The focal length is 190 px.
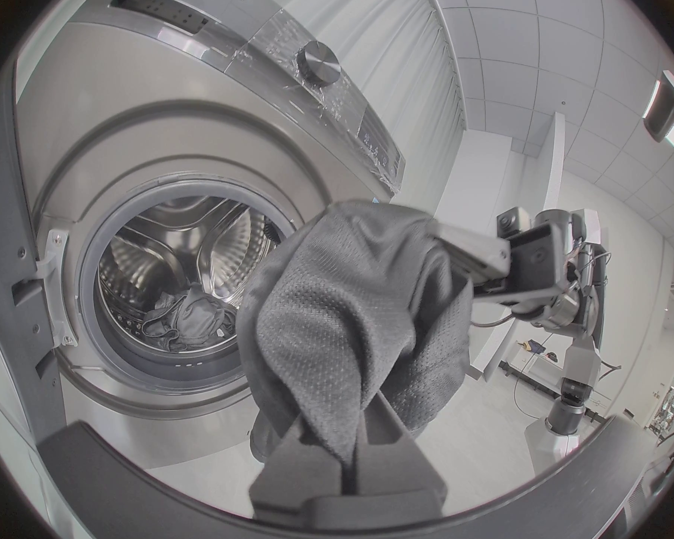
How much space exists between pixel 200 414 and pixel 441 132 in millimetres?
2544

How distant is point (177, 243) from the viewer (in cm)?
38.7

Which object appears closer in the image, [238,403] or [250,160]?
[250,160]

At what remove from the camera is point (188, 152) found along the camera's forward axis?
144 millimetres

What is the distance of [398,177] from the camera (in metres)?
0.384

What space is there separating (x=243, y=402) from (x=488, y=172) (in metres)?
3.143

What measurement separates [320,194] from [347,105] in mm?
138

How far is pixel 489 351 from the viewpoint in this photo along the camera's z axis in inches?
51.65

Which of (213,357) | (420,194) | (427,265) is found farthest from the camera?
(420,194)

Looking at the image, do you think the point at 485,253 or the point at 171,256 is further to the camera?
the point at 171,256

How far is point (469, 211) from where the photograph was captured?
209.9cm

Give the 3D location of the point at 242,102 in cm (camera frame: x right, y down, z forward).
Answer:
(-9.7, -16.8, 14.7)

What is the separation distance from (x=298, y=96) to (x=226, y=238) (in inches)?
16.19

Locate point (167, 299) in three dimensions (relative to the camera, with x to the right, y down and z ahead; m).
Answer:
(-0.357, 0.063, 0.328)

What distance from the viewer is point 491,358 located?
1.312 meters

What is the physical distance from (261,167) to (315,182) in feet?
0.264

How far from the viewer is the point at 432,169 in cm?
176.2

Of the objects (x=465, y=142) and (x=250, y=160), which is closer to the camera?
(x=250, y=160)

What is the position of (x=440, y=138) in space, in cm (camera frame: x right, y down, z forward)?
(108.0, -138.9, 163.6)

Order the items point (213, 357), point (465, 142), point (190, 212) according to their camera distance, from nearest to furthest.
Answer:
point (213, 357) → point (190, 212) → point (465, 142)

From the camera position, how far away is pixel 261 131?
180 millimetres

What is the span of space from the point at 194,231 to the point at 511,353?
299.1 cm

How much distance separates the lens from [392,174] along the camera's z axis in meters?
0.362
